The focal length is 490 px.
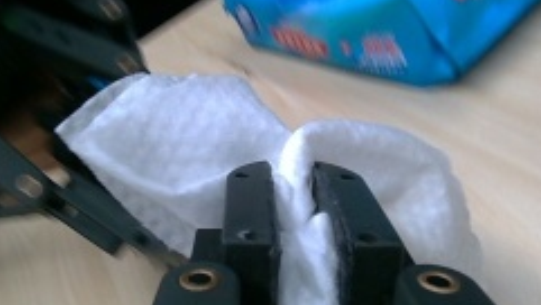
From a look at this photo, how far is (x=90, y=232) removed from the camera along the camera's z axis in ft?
0.46

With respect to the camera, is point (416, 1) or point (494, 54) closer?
point (416, 1)

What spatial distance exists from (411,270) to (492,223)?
152 millimetres

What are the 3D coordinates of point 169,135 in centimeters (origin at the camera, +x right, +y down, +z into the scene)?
(-2.6, -0.4, 12.3)

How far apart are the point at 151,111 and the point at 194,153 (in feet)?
0.06

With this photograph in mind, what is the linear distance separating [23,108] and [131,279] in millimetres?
116

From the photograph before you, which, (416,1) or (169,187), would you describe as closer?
(169,187)

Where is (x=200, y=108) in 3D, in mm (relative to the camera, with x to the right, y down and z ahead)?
(-18, -11, 127)

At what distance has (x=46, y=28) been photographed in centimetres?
15.1

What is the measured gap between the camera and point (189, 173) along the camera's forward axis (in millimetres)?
120

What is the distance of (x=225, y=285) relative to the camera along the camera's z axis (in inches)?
2.61

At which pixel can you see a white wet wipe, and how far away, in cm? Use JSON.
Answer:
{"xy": [306, 176], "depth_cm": 10.2}

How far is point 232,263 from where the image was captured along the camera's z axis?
0.07m

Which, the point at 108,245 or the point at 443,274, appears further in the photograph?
the point at 108,245

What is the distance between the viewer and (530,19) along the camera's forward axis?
298mm

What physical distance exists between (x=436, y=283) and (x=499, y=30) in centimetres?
23.5

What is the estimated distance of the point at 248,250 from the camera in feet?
0.24

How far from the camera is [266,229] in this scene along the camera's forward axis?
0.08m
